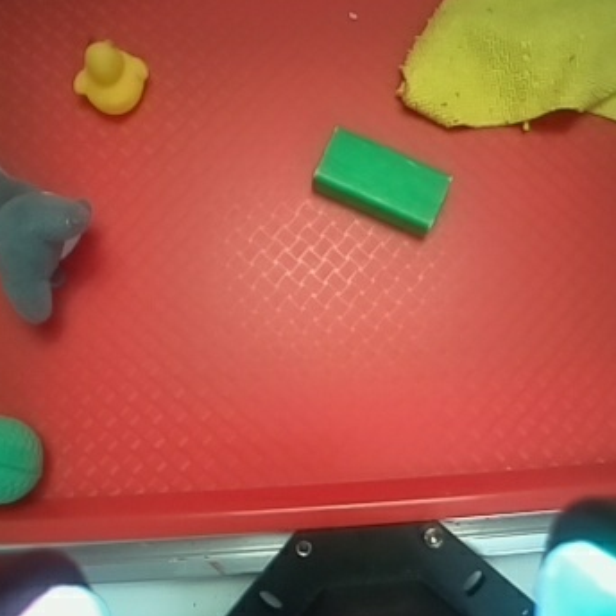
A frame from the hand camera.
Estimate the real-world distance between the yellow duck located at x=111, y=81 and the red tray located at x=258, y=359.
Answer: about 15.0 cm
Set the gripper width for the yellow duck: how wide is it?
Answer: about 2.9 cm
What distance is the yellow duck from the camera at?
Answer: about 27.4 cm
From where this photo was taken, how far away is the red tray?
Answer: about 28.3 cm
